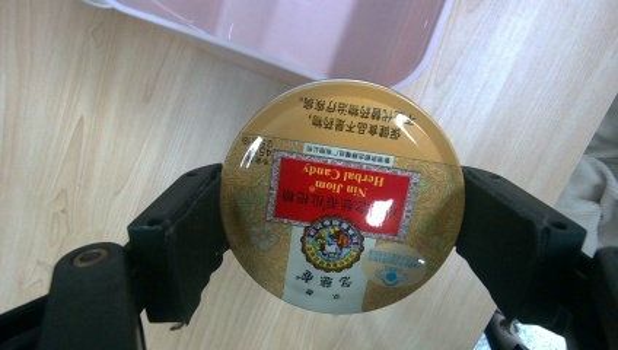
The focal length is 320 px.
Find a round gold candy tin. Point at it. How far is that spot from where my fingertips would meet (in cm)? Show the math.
Where the fingertips would meet: pixel (336, 196), depth ≈ 11.4 cm
Round gold candy tin: pixel (341, 185), depth ≈ 8.5 cm
Ahead = object depth − fingertip depth = 8.5 − 11.4 = -2.9 cm
Right of the fingertips ≈ -0.1 cm
Down from the fingertips ≈ -0.5 cm
Total distance = √(ahead² + right² + down²) = √((-2.9)² + (-0.1)² + (-0.5)²) = 2.9 cm
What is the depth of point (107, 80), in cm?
27.6
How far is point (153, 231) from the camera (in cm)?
6.4
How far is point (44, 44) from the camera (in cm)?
27.7
